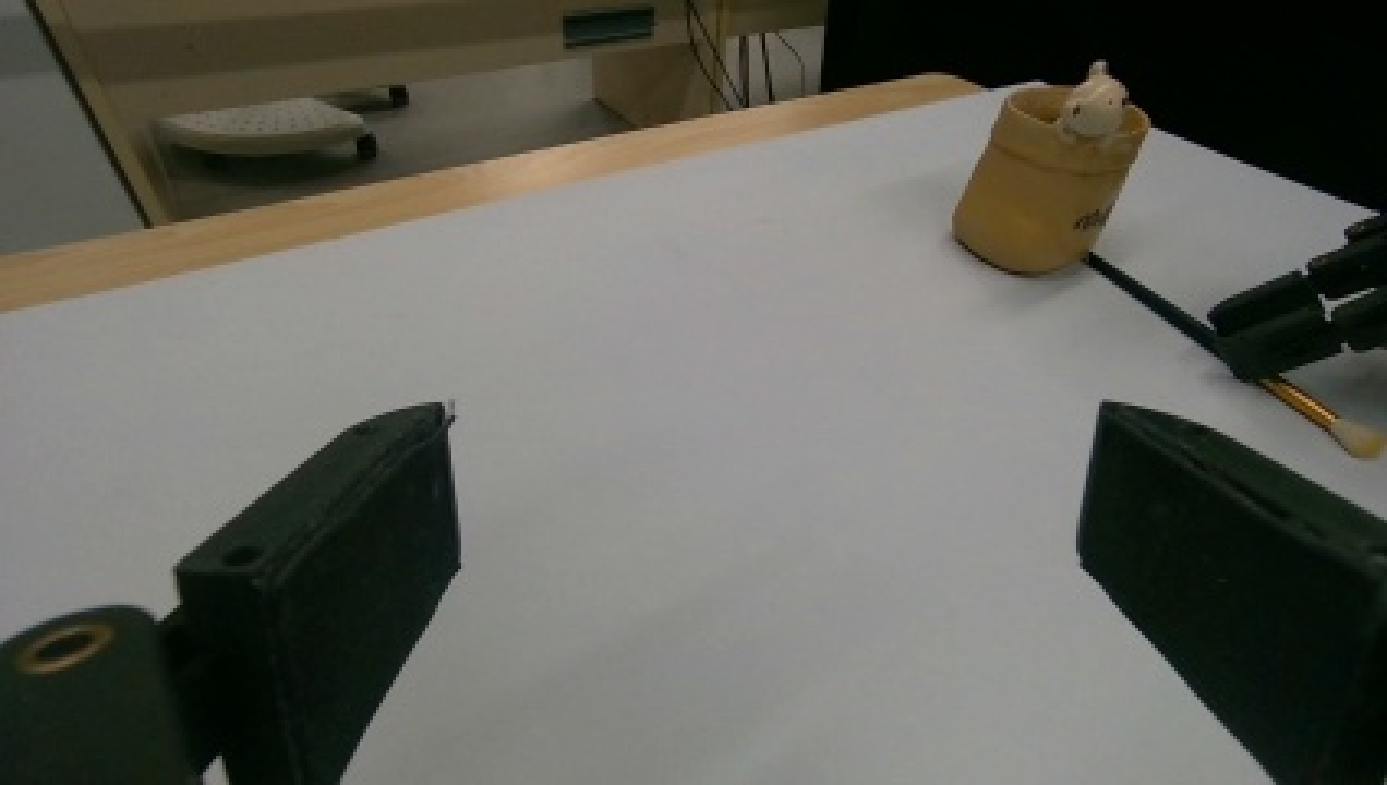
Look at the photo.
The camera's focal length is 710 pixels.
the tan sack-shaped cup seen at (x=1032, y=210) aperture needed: 0.07 meters
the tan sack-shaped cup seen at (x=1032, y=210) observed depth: 0.36 meters
